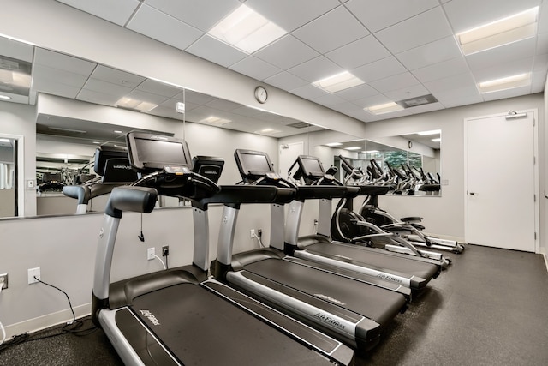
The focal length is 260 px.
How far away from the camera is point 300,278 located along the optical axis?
2.51m

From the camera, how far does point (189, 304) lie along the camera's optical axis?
1.89 metres

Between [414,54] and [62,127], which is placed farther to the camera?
[414,54]

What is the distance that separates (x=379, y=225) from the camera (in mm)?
4516

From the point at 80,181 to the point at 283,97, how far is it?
3340mm

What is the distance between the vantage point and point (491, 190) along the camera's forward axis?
4.89 m

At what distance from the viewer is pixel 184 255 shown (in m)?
2.96

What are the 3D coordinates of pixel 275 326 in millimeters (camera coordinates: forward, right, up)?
(1682, 8, -921)

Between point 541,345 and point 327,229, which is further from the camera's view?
point 327,229

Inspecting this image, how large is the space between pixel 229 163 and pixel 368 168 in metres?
2.95

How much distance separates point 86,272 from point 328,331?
2083mm

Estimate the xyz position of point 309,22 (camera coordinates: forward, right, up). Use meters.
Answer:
(2.69, 0.37, 1.65)

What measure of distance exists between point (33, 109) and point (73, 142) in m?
0.37

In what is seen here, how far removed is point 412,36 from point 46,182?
3920 mm

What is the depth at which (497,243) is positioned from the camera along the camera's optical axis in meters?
4.83

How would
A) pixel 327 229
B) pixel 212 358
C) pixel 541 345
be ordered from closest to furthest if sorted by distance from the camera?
pixel 212 358
pixel 541 345
pixel 327 229

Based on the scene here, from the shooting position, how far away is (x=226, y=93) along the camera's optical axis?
146 inches

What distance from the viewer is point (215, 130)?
11.8 ft

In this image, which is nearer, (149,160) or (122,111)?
(149,160)

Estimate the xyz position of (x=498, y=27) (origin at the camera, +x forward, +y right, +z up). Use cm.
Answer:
(287, 247, 170)

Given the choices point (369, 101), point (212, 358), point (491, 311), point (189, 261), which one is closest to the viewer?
point (212, 358)

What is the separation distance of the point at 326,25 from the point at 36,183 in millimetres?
3078

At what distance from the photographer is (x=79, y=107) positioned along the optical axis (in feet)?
8.26
